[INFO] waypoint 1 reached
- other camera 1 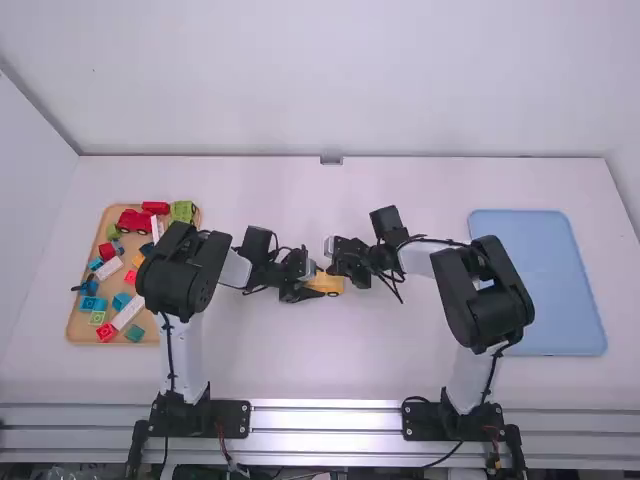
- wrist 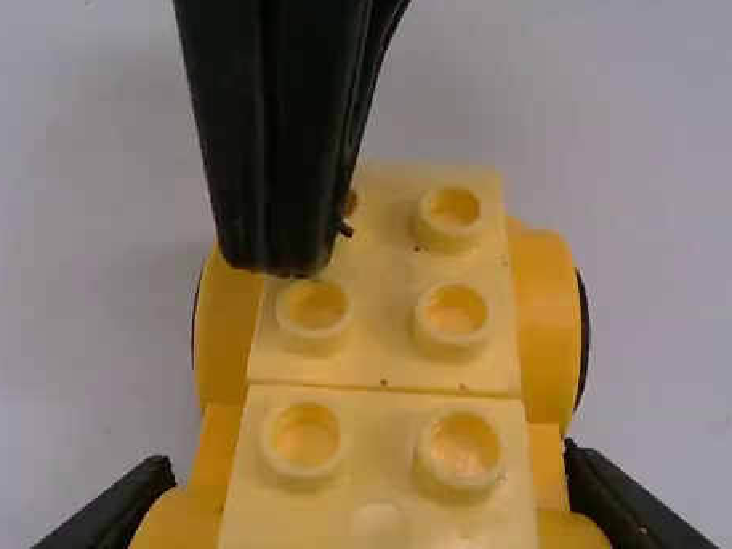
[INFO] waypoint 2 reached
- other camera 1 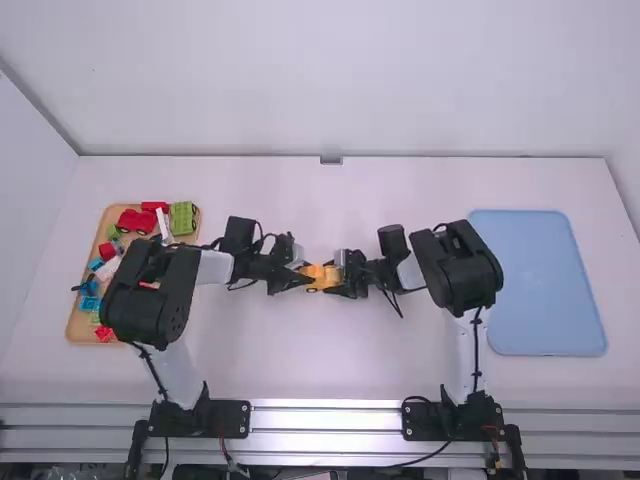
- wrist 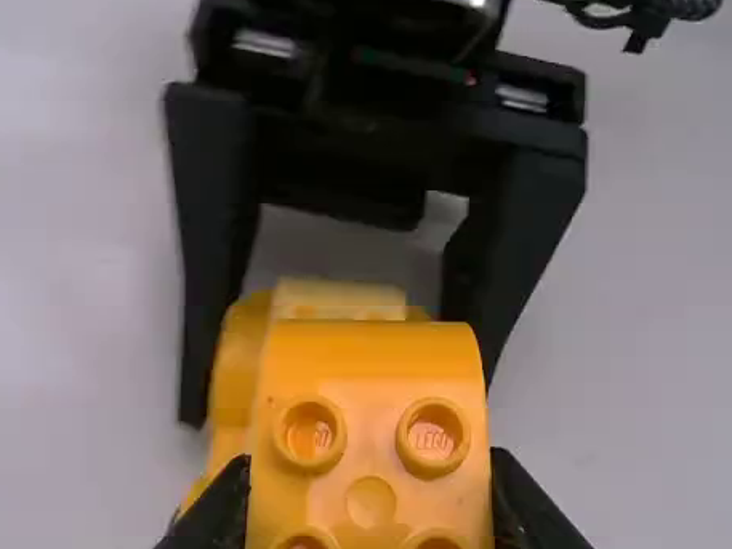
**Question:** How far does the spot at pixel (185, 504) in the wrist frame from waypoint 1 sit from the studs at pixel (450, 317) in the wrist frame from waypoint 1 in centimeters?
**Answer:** Around 3.9 cm.

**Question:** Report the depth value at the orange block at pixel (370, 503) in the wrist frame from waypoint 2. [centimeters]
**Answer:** Its depth is about 8.2 cm.

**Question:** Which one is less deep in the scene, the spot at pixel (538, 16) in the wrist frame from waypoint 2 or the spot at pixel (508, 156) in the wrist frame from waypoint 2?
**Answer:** The spot at pixel (508, 156) in the wrist frame from waypoint 2 is closer.

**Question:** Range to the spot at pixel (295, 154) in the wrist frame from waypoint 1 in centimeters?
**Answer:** 6.2 cm from the camera.

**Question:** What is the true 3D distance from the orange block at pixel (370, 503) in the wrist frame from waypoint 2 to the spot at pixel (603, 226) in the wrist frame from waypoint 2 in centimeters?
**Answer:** They're about 18.4 cm apart.

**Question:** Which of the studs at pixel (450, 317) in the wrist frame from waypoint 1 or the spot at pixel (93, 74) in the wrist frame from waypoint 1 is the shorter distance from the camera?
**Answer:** The studs at pixel (450, 317) in the wrist frame from waypoint 1 is closest.

